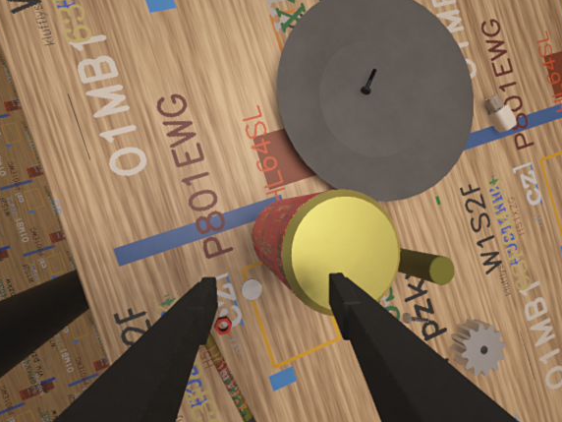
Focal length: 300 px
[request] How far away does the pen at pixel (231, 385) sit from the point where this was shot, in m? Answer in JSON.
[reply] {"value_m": 0.252}
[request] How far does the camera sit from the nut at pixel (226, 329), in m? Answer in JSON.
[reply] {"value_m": 0.256}
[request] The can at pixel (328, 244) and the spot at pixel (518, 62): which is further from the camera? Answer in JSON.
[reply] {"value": "spot at pixel (518, 62)"}
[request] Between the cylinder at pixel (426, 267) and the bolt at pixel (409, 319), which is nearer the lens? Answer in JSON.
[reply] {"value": "cylinder"}
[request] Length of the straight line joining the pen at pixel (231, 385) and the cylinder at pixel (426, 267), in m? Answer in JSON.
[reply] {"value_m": 0.185}
